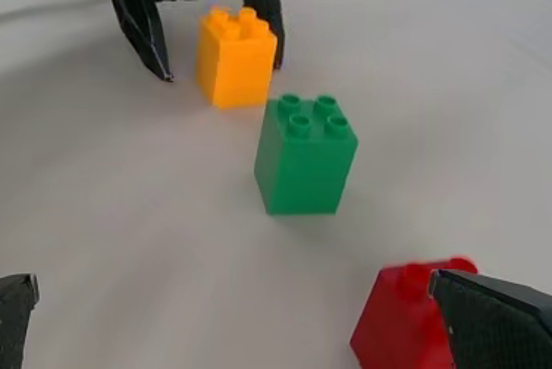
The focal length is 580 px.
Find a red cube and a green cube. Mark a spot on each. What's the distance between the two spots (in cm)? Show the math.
Red cube: pixel (400, 337), depth ≈ 17.1 cm
Green cube: pixel (309, 141), depth ≈ 22.6 cm
Offset in the image plane ≈ 6.9 cm
Depth offset = 22.6 − 17.1 = 5.5 cm
Straight-line distance = √(offset in the image plane² + depth offset²) = √(6.9² + 5.5²) = 8.8 cm
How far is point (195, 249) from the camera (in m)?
0.228
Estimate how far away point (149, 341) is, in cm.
19.3
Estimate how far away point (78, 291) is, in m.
0.206
